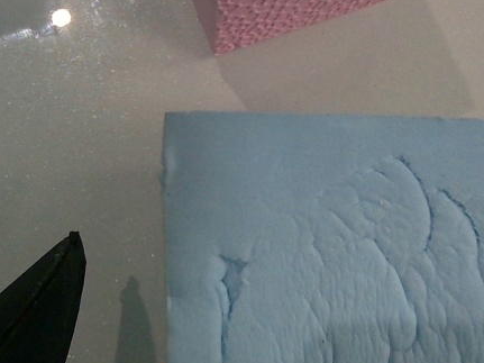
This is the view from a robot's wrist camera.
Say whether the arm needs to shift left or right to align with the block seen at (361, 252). right
